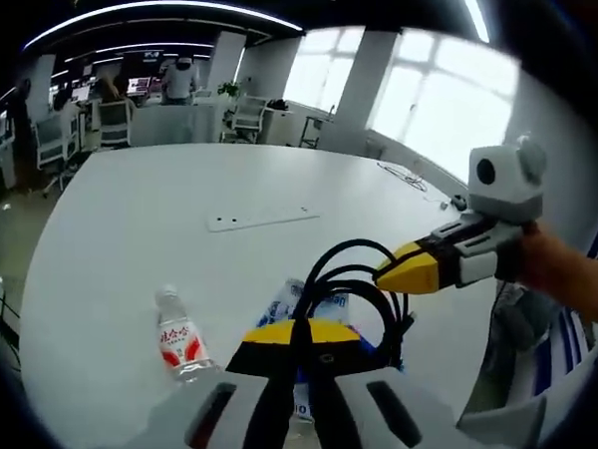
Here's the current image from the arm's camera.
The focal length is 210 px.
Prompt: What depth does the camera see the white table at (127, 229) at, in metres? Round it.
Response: 0.31 m

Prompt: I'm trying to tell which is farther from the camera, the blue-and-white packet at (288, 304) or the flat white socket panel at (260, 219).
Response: The flat white socket panel

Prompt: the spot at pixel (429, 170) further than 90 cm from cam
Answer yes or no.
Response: Yes

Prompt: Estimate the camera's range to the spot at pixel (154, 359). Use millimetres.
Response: 170 mm

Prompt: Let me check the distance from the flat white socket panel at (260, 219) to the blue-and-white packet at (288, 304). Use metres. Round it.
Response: 0.23 m

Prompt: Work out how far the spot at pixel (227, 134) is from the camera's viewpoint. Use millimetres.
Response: 2923 mm

